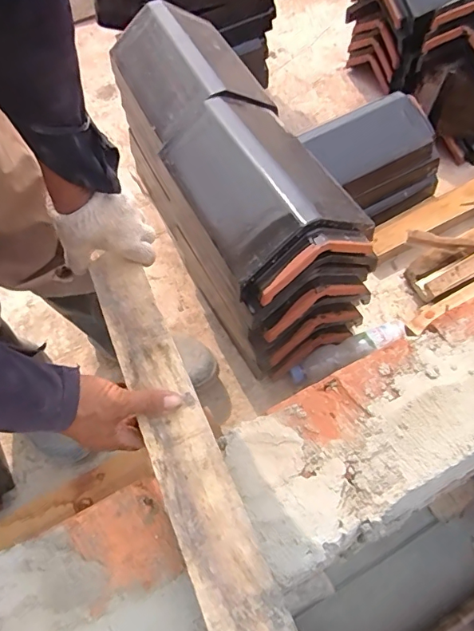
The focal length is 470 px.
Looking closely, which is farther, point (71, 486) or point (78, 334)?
point (78, 334)

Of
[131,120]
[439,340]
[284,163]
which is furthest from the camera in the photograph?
[131,120]

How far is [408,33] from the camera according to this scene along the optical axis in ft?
3.66

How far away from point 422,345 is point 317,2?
146.7cm

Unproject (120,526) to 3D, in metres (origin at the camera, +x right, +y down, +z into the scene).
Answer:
(-0.115, 0.208, 0.468)

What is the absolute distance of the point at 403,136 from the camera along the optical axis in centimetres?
100.0

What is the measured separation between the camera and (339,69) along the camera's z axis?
1375 millimetres

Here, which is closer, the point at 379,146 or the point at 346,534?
the point at 346,534

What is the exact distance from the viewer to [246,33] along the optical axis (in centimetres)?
119.1

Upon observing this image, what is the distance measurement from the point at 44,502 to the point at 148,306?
41.7 centimetres

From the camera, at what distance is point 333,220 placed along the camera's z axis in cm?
62.0

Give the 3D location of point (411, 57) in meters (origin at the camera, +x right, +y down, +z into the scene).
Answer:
(0.425, -0.630, 1.138)

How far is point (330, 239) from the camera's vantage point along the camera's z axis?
61.7 centimetres

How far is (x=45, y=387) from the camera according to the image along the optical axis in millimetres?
415

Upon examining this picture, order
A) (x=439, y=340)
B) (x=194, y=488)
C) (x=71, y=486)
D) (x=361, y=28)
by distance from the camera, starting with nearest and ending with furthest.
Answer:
(x=194, y=488), (x=439, y=340), (x=71, y=486), (x=361, y=28)

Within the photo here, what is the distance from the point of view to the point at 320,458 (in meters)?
0.50

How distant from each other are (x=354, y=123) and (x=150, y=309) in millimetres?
707

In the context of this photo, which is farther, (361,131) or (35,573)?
(361,131)

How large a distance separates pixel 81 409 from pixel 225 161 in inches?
17.17

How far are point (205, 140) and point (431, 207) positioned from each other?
0.60 meters

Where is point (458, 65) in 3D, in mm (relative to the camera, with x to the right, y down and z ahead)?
(487, -549, 1026)

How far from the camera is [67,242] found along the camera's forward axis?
1.840 ft

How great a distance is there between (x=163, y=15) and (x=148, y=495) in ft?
2.72
